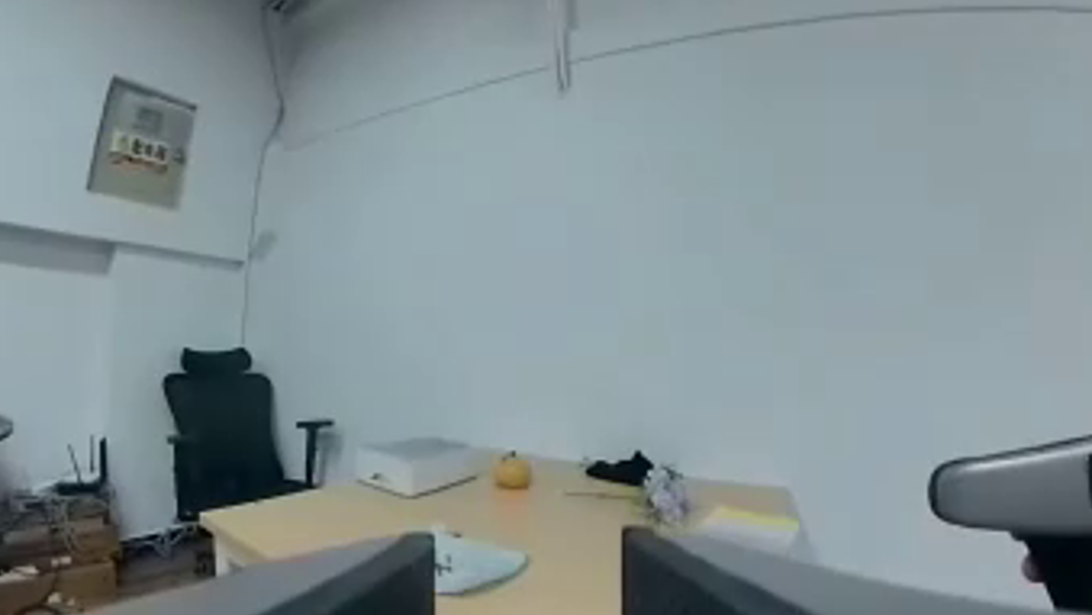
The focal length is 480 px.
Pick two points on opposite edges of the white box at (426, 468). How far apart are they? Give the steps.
Real size ≈ 32.3 cm
Edges: (355, 468), (481, 468)
Apparent size = 481 − 355 = 126 px
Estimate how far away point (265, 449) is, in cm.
203.3
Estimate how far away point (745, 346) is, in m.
1.281
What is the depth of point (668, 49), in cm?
145.9
